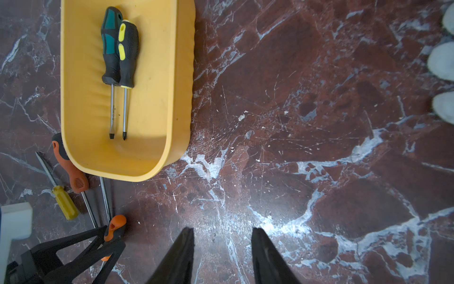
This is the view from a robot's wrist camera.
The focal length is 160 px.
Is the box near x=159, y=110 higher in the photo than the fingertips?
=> yes
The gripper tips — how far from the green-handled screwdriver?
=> 0.260 metres
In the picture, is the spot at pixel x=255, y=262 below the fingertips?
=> yes
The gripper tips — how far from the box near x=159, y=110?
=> 0.190 metres
